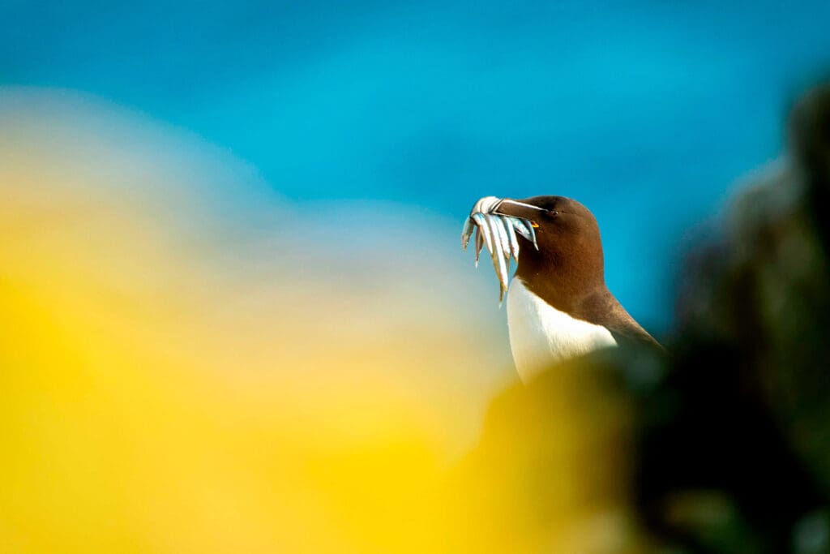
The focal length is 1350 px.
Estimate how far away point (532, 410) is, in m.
1.063
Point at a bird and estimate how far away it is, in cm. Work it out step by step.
Pixel: (551, 280)
Edges: (506, 199), (591, 351)
Apparent span = √((591 − 506)² + (351 − 199)²) = 174 px
Physical span ≈ 13.5 cm
Distance = focal length × physical span ÷ apparent span = 1350 × 13.5 ÷ 174 = 104.7 cm
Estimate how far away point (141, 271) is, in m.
1.016
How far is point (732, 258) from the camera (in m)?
1.036
